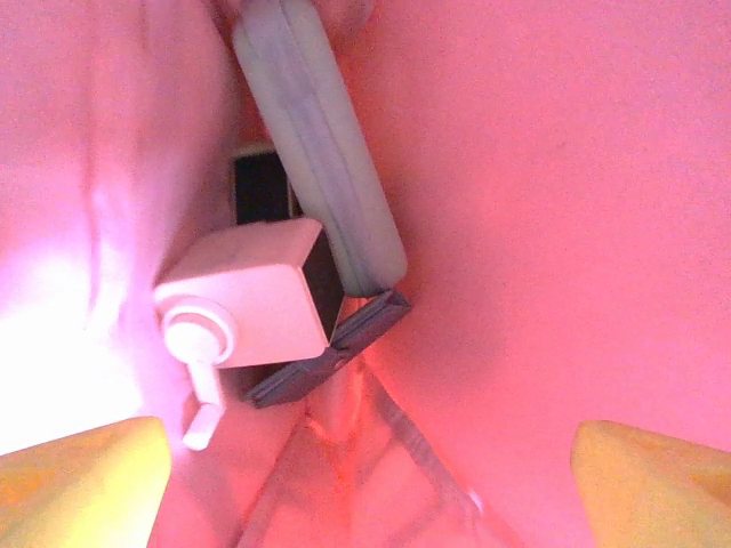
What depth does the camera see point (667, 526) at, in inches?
2.6 in.

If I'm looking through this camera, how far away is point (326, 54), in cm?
19.8 cm.

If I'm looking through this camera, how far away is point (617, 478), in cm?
7.9 cm.

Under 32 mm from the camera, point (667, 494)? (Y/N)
N.

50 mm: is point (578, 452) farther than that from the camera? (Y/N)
Y.

